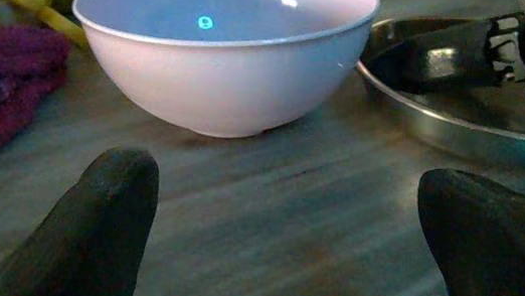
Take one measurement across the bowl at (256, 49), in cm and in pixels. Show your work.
True size: about 10.6 cm
Edge pixels: (92, 49), (362, 49)
Size in pixels = 362 - 92 = 270 px
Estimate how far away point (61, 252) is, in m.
0.06
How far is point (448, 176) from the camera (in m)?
0.09
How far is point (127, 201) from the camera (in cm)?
7.9
